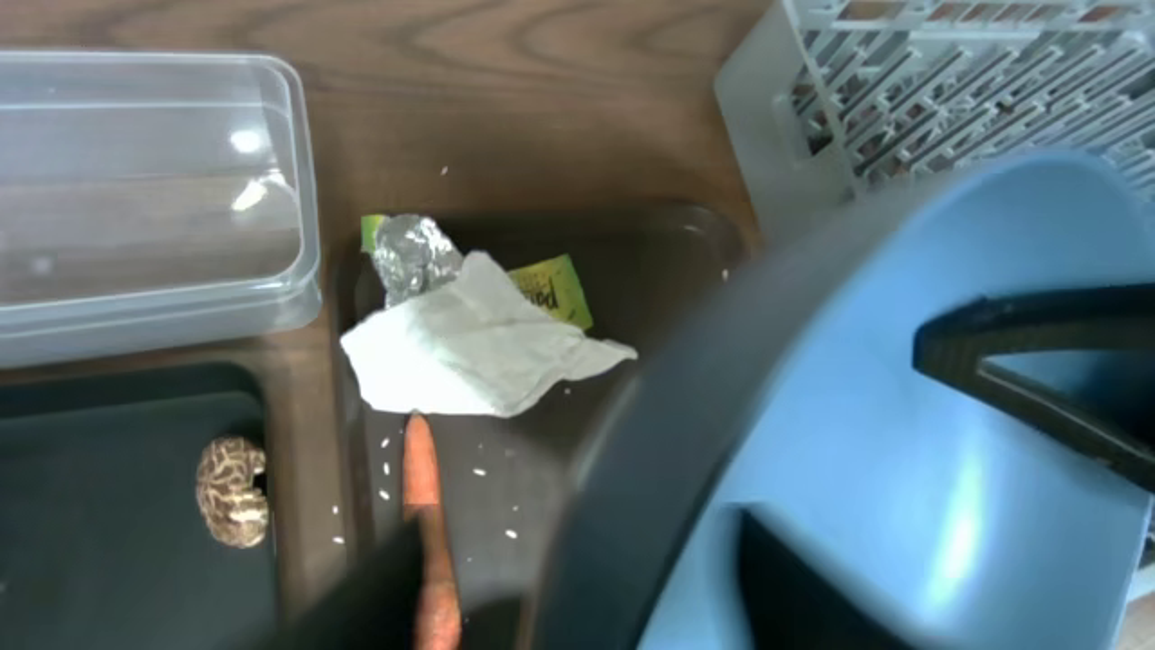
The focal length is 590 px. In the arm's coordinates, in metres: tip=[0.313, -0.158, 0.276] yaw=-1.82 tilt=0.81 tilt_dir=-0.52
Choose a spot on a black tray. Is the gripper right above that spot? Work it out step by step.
Black tray: at (121, 580)
Where the gripper would land: (450, 522)
Gap right in the picture ≈ -0.167 m
Gap up in the picture ≈ -0.030 m
Picture right, in the arm's axes = (cos(yaw), sin(yaw)) = (cos(-1.82), sin(-1.82)) = (-0.247, -0.969)
Picture up, in the arm's axes = (-sin(yaw), cos(yaw)) = (0.969, -0.247)
Move = gap right × picture right + gap up × picture up = -0.167 × (-0.247, -0.969) + (-0.030) × (0.969, -0.247) = (0.012, 0.169) m
New position = tip + move = (0.313, -0.158) + (0.012, 0.169) = (0.325, 0.011) m
Length of the move = √(0.012² + 0.169²) = 0.169 m
Lined up (within 0.02 m)? 0.169 ≥ 0.02, so no
